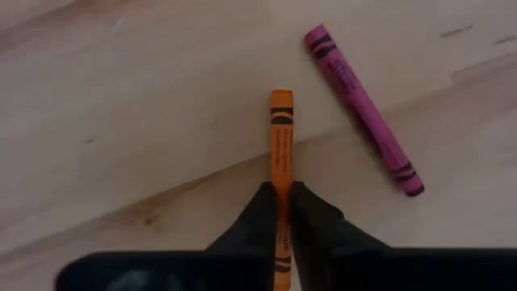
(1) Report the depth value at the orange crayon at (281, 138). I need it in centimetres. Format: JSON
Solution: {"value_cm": 9.5}
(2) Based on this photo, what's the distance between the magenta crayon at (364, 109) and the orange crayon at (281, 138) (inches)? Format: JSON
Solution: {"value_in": 1.3}
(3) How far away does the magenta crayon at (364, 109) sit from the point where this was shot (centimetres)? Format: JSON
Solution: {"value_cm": 9.6}
